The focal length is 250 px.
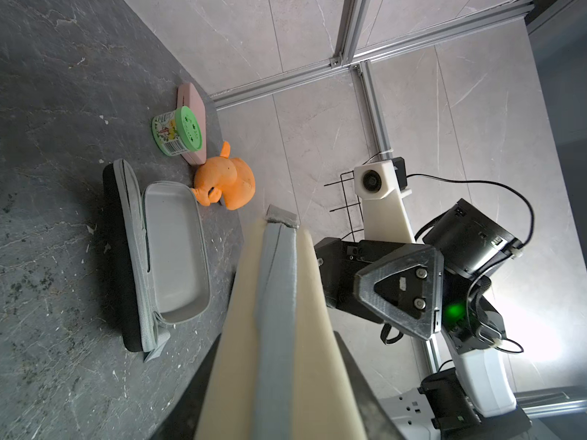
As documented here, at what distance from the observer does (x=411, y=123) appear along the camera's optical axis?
75.4cm

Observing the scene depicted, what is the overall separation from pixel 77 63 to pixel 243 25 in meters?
0.375

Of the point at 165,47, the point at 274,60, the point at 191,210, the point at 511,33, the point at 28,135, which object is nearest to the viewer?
the point at 28,135

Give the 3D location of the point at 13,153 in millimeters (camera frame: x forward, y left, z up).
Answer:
(174, 216, 48)

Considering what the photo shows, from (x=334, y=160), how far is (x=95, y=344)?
70.1cm

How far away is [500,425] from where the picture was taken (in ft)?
1.288

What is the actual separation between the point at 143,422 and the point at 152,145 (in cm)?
32.9

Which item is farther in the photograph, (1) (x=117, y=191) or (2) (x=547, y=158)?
(2) (x=547, y=158)

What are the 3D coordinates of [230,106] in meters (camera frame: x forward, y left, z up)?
(0.787, 0.210, 0.352)

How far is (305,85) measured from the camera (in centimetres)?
77.2

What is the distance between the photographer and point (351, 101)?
0.766 meters

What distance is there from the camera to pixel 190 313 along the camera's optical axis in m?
0.331

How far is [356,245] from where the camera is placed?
0.869 feet

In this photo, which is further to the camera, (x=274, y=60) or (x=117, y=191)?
(x=274, y=60)

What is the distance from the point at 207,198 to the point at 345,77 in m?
0.572

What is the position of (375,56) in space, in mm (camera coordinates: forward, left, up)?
(728, -241, 454)

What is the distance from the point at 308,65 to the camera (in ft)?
2.396

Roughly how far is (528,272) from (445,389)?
0.535 meters

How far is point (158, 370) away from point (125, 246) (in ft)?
0.532

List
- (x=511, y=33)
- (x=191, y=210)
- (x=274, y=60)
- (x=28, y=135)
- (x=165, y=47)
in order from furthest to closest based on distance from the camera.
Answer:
(x=511, y=33), (x=274, y=60), (x=165, y=47), (x=191, y=210), (x=28, y=135)

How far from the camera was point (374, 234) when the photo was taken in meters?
0.238

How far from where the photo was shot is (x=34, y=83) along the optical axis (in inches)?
7.86

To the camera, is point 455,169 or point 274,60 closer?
point 274,60
